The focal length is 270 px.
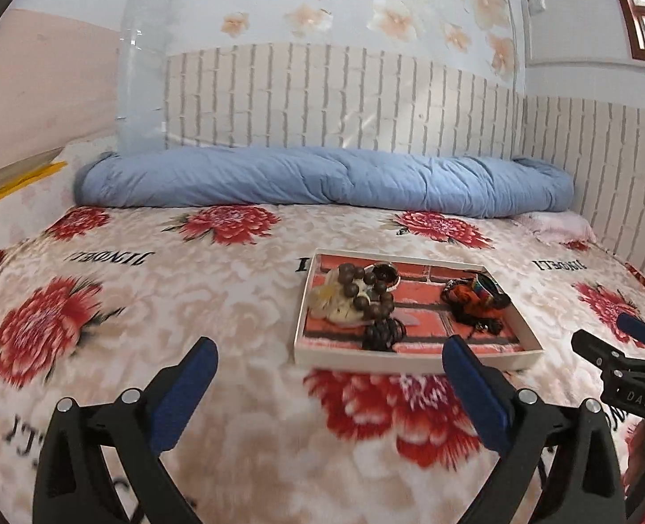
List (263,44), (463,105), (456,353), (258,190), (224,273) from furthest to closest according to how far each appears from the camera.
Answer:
1. (463,105)
2. (263,44)
3. (258,190)
4. (224,273)
5. (456,353)

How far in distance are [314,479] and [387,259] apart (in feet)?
1.248

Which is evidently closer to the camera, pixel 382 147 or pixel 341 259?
pixel 341 259

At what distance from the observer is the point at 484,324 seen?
351 mm

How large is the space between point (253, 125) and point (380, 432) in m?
1.198

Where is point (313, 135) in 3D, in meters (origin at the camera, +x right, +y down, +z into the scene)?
(-0.041, -0.558, 1.121)

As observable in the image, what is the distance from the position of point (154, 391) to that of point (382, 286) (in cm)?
34.3

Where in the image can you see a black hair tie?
(384, 333)

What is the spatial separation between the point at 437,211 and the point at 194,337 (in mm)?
797

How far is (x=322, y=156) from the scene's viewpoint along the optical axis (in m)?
0.876

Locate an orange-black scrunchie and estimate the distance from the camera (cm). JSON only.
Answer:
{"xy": [471, 296], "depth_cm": 35.4}

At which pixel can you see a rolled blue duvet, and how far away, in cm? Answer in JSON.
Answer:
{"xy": [320, 180], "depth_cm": 78.9}

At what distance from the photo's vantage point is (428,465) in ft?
0.607

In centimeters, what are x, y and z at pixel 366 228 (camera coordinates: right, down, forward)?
(11.1, -8.6, 68.4)

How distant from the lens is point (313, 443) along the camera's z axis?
0.210m

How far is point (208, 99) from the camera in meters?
0.991

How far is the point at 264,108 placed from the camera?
1.044 metres

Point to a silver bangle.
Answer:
(386, 273)

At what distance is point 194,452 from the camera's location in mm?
181

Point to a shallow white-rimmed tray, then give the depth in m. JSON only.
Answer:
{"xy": [417, 364], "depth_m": 0.275}

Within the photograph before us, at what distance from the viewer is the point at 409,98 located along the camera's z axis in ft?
3.464

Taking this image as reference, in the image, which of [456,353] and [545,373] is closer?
[456,353]

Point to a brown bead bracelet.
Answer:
(364, 286)
